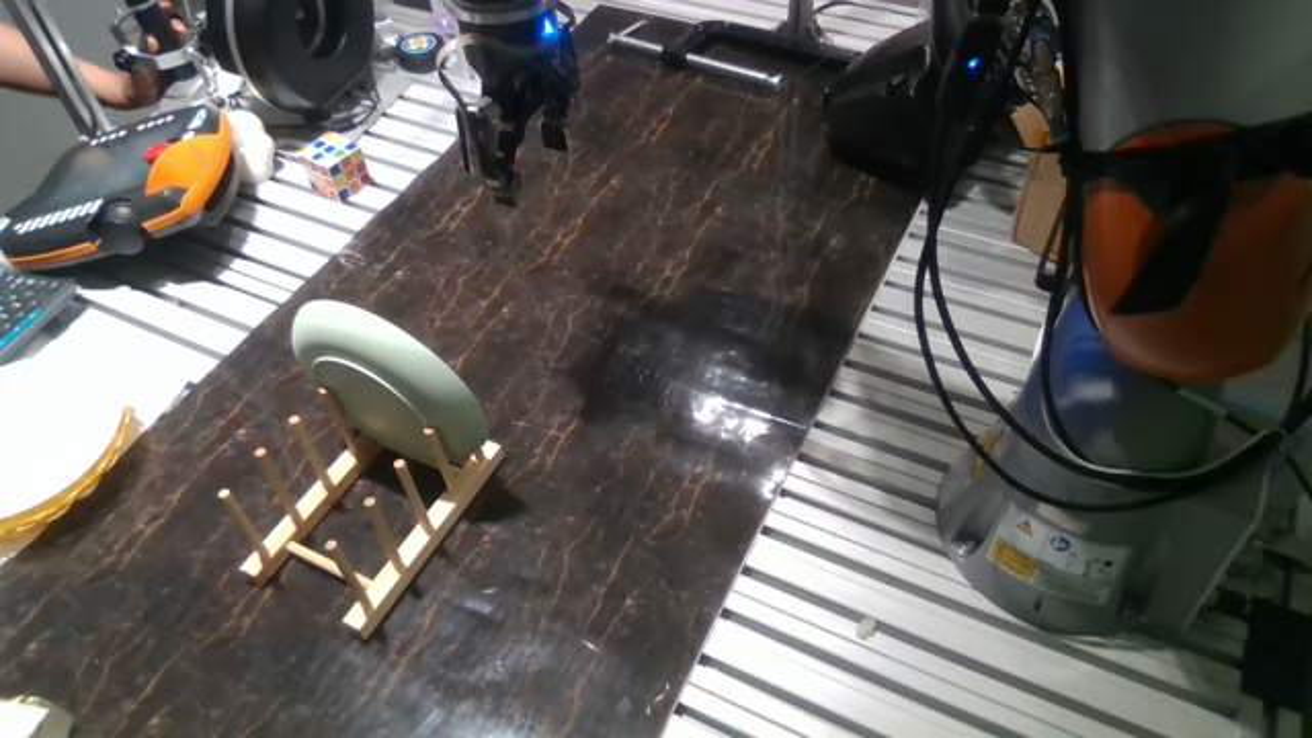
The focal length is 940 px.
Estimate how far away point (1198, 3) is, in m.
0.430
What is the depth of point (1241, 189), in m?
0.450
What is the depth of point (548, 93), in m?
0.780
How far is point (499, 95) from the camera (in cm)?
72.9
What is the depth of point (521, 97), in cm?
74.7
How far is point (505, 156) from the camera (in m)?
0.759
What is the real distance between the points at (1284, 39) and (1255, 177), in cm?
6.1
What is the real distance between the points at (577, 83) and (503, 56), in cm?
12.7
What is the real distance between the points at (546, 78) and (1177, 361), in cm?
50.7
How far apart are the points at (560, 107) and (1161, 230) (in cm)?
50.5
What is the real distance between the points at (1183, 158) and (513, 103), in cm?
48.0
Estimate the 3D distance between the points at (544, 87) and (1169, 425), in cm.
51.6
